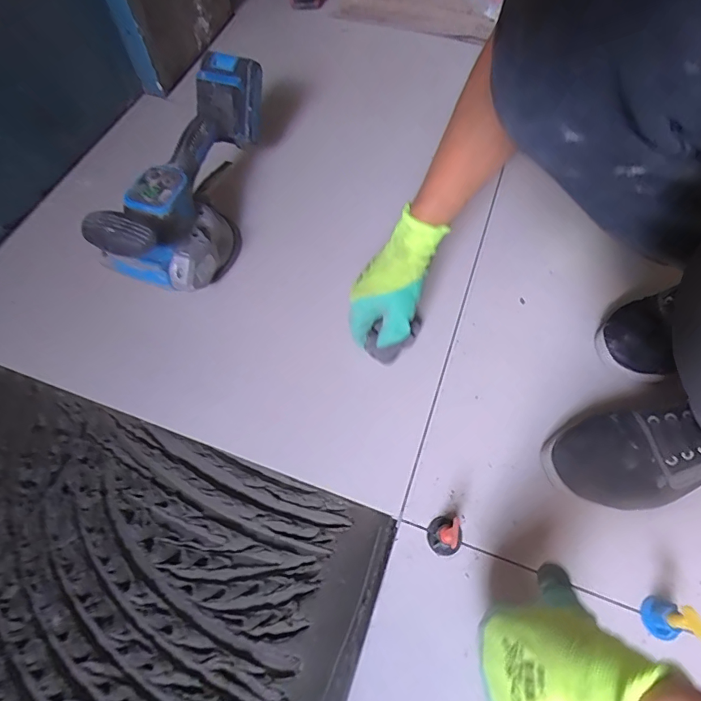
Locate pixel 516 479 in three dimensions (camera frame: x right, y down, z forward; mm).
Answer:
(175, 136, 459)

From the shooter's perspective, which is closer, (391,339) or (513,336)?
(391,339)

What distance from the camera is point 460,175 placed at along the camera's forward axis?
400 millimetres

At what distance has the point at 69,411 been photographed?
493 mm

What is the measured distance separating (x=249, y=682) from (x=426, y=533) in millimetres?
203

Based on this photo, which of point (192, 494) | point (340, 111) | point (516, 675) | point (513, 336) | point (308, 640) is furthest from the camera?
point (340, 111)

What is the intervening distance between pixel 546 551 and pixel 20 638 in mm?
495

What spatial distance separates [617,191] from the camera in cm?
27.6

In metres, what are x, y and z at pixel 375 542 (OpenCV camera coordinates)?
(0.026, 0.200, 0.453)

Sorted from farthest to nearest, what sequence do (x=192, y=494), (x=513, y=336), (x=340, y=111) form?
(x=340, y=111) > (x=513, y=336) > (x=192, y=494)

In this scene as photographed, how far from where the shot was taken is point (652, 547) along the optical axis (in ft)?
1.410

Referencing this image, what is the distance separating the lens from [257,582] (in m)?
0.420

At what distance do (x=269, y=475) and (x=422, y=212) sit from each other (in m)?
0.315

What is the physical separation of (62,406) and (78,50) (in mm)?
431

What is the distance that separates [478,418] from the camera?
490 millimetres

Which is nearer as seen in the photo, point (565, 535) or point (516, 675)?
point (516, 675)

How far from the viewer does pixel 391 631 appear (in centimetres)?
39.3

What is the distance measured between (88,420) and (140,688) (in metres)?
0.267

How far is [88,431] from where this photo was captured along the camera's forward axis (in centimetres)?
48.5

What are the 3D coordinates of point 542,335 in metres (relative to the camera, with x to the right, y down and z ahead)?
(0.236, -0.018, 0.536)

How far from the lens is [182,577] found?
0.420 m

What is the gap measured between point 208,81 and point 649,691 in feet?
2.164
